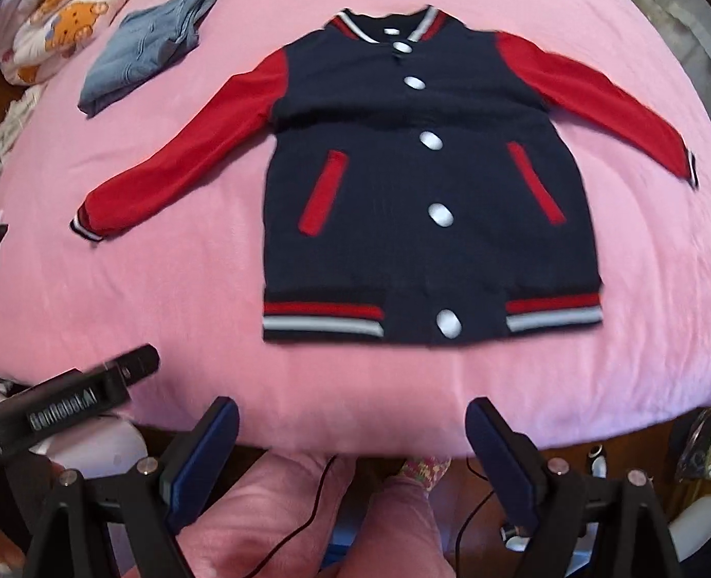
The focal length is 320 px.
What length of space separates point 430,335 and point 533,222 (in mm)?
134

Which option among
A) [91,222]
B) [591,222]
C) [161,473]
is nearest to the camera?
[161,473]

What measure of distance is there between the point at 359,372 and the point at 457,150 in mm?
217

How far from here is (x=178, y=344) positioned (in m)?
0.287

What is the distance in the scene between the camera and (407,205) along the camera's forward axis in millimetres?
256

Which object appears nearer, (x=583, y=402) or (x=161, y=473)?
(x=161, y=473)

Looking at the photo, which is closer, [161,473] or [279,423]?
[161,473]

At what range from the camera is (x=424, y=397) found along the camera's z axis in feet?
0.852

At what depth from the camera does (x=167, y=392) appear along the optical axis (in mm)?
286

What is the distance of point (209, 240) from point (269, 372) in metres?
0.146

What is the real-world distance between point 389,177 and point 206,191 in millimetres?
194

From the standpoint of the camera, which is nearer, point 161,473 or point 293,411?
point 161,473

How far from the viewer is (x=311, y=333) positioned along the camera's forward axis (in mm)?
254

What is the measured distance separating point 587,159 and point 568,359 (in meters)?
0.212

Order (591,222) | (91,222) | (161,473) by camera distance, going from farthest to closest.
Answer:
(91,222)
(591,222)
(161,473)

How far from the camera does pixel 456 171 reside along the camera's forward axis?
0.254 metres

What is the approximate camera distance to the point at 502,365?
24.8 cm

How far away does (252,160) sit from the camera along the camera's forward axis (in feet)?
0.980

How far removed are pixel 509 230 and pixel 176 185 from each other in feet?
1.107

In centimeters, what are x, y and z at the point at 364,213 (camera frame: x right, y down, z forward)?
(0.8, -6.4, 26.1)

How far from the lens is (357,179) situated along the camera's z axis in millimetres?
267

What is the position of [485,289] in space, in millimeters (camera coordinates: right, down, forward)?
(104, -1, 238)

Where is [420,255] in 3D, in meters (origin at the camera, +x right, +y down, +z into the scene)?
(0.052, -0.027, 0.249)
